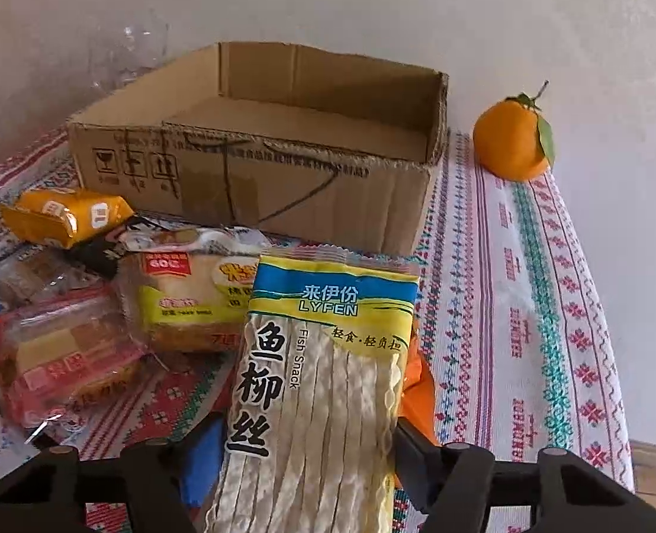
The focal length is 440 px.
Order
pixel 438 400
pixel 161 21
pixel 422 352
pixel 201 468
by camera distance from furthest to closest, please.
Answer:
pixel 161 21
pixel 422 352
pixel 438 400
pixel 201 468

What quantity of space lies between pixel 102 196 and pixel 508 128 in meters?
0.352

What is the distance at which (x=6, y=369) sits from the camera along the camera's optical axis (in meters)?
0.148

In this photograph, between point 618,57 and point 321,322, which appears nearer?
point 321,322

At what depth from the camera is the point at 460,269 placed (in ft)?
0.932

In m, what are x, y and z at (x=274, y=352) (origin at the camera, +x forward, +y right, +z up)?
(0.143, -0.018, -0.028)

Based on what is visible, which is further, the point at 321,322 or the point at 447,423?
the point at 447,423

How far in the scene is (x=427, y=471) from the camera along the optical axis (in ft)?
0.299

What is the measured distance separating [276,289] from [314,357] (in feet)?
0.101

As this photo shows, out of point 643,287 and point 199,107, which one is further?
point 643,287

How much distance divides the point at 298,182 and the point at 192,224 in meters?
0.087

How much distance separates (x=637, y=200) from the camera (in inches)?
18.23

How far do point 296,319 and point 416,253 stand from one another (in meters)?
0.159

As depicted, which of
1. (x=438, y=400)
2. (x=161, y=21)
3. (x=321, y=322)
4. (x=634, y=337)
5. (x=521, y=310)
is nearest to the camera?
(x=321, y=322)

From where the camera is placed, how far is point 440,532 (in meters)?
0.057

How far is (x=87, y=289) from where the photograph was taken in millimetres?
203

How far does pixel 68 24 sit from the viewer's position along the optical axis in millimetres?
493

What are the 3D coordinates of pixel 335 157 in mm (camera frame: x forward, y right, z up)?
(233, 5, 59)

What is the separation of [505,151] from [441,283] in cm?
20.0

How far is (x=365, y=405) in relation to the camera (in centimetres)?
13.1

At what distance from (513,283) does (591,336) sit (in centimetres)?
6.5

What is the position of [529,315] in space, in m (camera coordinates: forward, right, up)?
(0.255, 0.126, -0.028)

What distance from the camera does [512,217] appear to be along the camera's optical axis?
1.166ft
